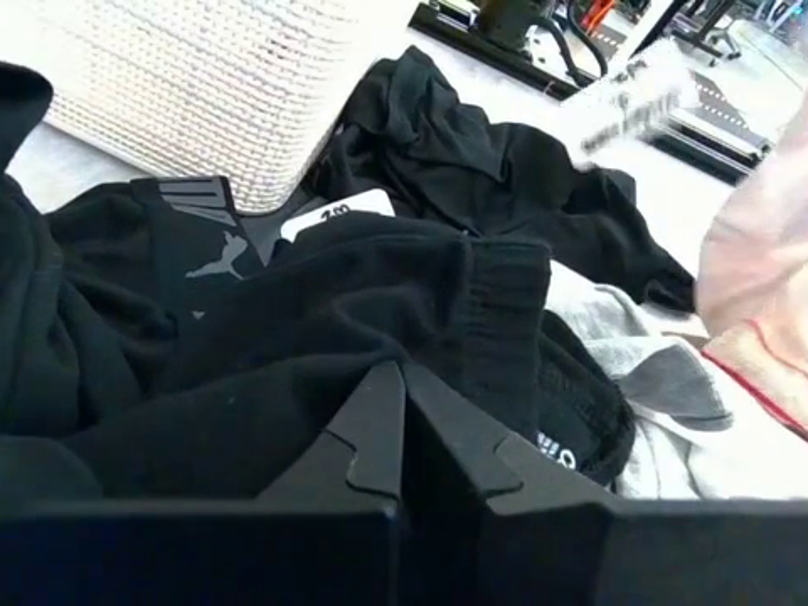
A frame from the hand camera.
Should the end effector go left or right so it's aligned with the white cloth at (x=717, y=451)?
=> Right
Range to the white cloth at (x=717, y=451)? [centimeters]
=> 17.4 cm
